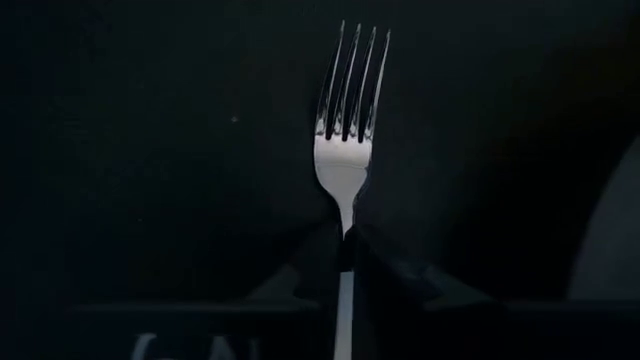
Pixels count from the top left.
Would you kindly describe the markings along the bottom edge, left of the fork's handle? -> Pale, partly cut-off, letter-like marks.
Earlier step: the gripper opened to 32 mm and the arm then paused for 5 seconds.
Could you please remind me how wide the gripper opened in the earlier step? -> The gripper opened to 32 mm.
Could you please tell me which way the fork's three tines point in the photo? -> It has four tines, pointing up.
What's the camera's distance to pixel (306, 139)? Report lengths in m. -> 0.110
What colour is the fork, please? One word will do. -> Silver
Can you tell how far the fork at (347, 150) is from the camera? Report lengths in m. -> 0.113
